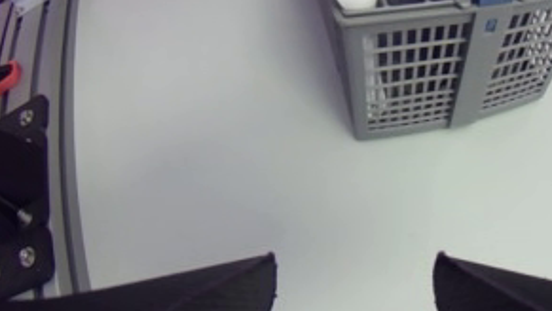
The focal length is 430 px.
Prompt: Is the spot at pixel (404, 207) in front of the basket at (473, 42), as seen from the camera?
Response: Nope

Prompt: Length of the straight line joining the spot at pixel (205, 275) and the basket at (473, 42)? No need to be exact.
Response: Approx. 17 cm

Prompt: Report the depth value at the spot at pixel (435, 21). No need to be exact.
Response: Approx. 18 cm

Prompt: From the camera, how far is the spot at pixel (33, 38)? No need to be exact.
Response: Approx. 38 cm

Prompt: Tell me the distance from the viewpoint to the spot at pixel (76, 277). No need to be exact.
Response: Approx. 27 cm

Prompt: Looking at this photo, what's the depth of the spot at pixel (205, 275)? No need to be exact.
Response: Approx. 9 cm

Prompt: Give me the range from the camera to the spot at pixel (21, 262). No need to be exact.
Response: Approx. 25 cm

